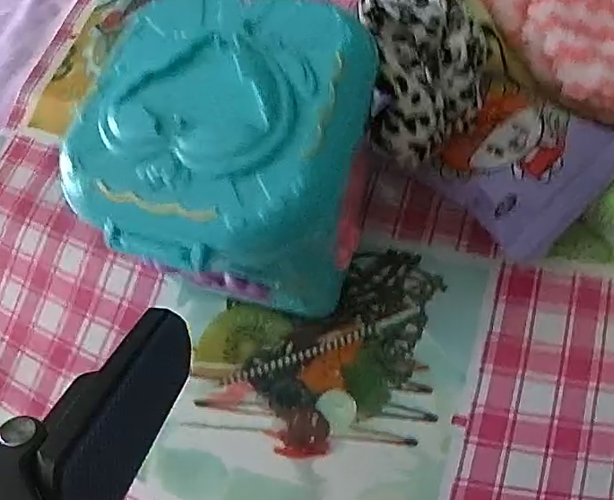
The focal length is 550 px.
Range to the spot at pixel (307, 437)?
roughly 18.5 cm
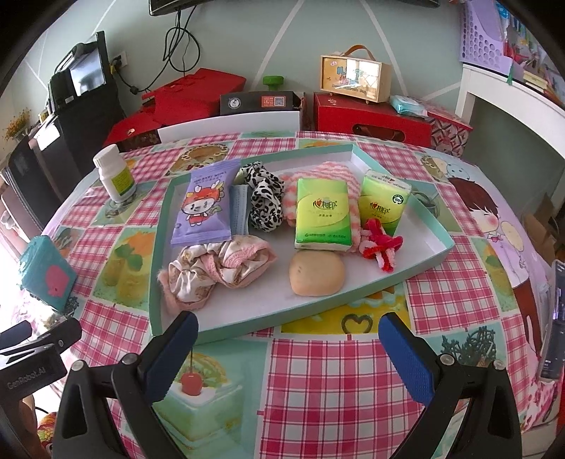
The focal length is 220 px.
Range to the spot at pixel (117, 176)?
roughly 27.6 cm
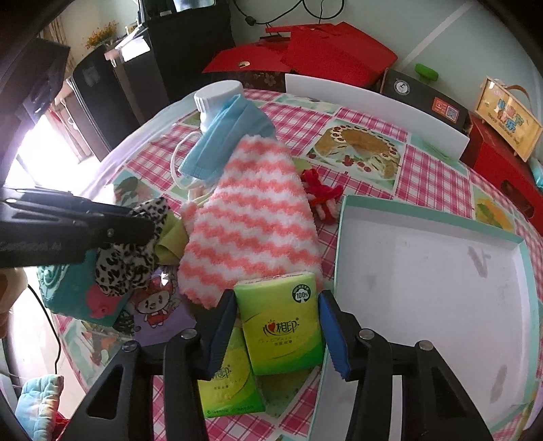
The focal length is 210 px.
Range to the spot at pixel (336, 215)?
roughly 18.1 cm
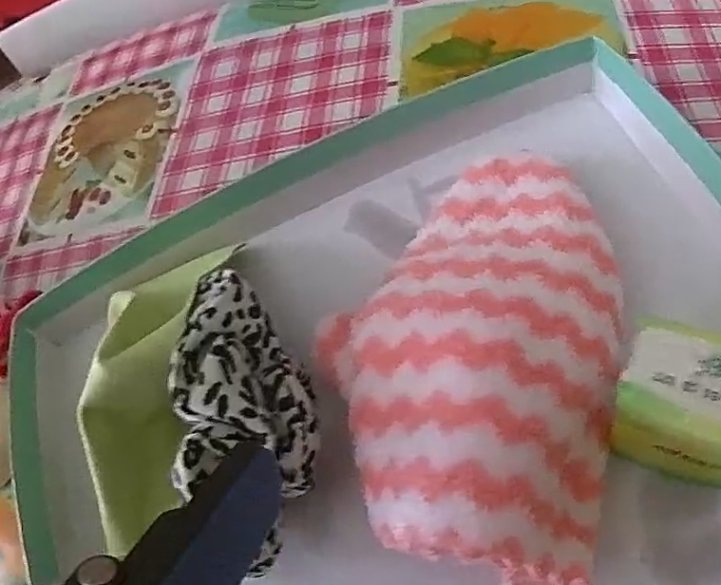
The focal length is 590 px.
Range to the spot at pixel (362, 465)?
roughly 15.8 cm
